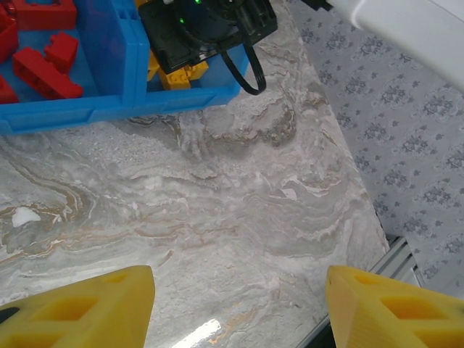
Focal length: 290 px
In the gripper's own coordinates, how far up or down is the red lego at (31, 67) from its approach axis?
0.048 m up
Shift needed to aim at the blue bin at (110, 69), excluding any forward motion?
0.137 m to the left and 0.043 m up
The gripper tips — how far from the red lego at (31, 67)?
0.309 m
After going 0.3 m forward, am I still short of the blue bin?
No
